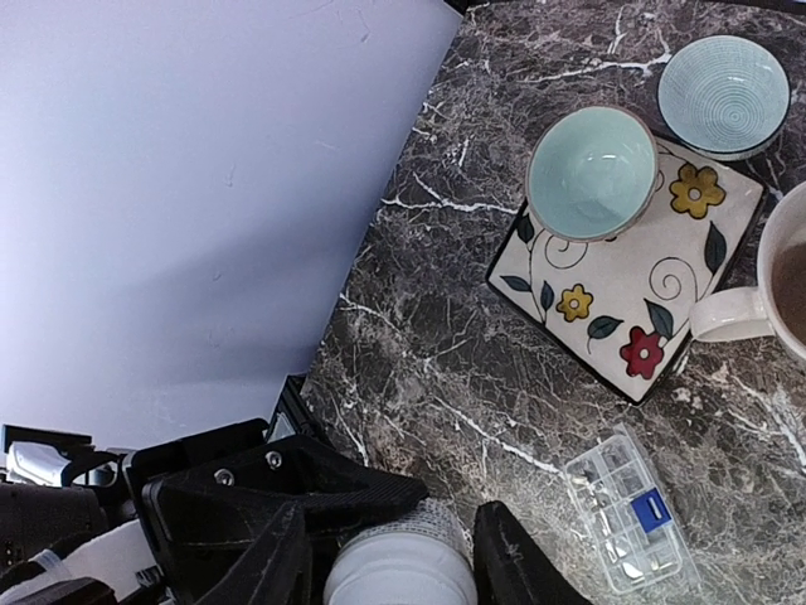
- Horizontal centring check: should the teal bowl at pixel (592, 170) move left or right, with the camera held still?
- Left.
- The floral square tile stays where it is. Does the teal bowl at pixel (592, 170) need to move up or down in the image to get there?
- Down.
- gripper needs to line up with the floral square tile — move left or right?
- Right.
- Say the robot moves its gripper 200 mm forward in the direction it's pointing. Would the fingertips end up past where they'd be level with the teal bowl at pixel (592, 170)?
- No.
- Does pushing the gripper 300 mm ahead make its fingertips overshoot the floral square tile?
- Yes.
